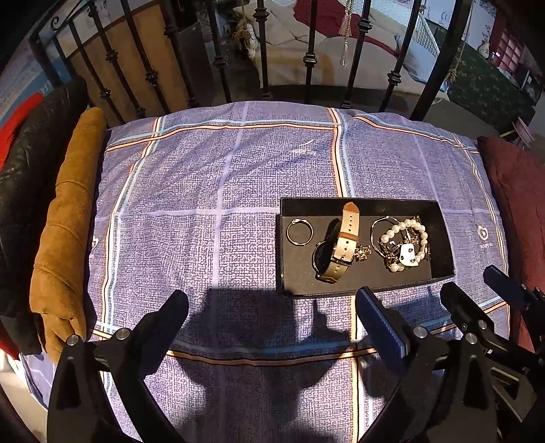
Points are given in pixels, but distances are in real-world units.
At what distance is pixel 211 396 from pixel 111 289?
175 millimetres

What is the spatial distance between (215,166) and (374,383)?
0.321 metres

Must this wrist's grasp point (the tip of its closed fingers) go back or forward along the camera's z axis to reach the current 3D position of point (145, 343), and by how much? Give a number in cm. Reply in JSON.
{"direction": "back", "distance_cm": 6.8}

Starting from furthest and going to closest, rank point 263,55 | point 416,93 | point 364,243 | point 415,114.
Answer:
point 416,93
point 415,114
point 263,55
point 364,243

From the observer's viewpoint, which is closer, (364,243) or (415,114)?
(364,243)

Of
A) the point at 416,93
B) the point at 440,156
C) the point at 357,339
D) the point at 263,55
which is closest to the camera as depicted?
the point at 357,339

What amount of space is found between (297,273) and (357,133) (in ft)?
0.753

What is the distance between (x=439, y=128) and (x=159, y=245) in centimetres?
55.2

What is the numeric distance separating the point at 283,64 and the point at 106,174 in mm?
867

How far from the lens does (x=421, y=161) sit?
0.870 ft

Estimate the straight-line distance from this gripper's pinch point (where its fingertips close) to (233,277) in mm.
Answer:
89

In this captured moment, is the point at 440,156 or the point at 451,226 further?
the point at 440,156

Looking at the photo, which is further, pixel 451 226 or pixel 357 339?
pixel 451 226

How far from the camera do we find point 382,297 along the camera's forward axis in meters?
0.201

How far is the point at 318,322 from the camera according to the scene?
19.3cm

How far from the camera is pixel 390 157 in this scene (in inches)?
10.55

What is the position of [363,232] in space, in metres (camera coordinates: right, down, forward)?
(0.107, 0.003, 0.228)

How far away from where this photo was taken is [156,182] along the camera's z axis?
0.853ft

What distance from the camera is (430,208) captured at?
0.670 feet

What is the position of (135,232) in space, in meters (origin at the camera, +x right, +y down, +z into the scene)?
(-0.178, 0.004, 0.229)

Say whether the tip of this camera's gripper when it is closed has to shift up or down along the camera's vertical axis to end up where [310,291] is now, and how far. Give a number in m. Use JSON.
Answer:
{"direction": "down", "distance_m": 0.029}

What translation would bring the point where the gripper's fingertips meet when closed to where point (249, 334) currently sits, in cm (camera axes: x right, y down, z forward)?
(-2.2, 6.8, 5.5)

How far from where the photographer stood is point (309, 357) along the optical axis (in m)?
0.177

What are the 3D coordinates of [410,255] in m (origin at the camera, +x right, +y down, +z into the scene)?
(0.162, 0.030, 0.205)

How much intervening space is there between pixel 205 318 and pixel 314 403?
5.68 inches

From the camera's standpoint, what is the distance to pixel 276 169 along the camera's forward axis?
25.4cm

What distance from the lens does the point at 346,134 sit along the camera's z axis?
272 mm
